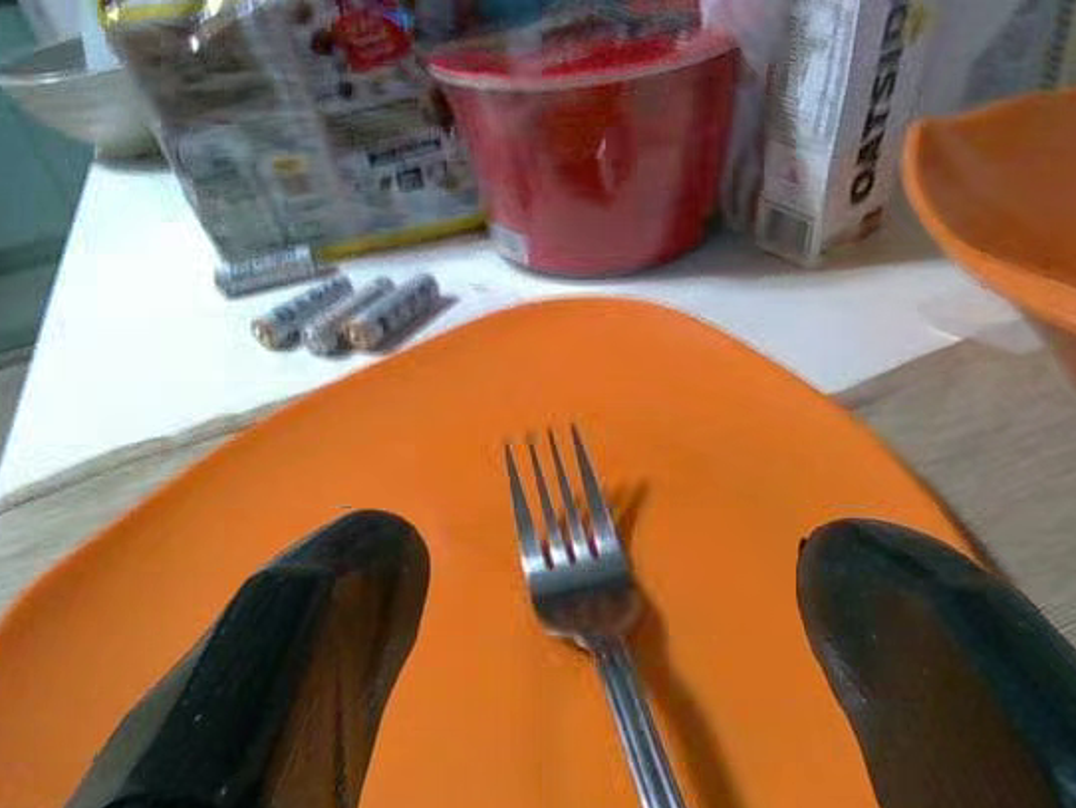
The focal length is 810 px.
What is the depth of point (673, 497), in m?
0.209
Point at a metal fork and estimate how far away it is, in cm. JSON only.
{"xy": [590, 596], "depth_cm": 18.5}
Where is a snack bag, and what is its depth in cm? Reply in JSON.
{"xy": [304, 120], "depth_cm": 33.1}
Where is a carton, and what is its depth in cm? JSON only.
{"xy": [838, 120], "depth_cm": 27.2}
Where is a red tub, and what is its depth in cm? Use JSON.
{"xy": [590, 139], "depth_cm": 28.8}
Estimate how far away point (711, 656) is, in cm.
17.3
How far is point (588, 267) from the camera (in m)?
0.329
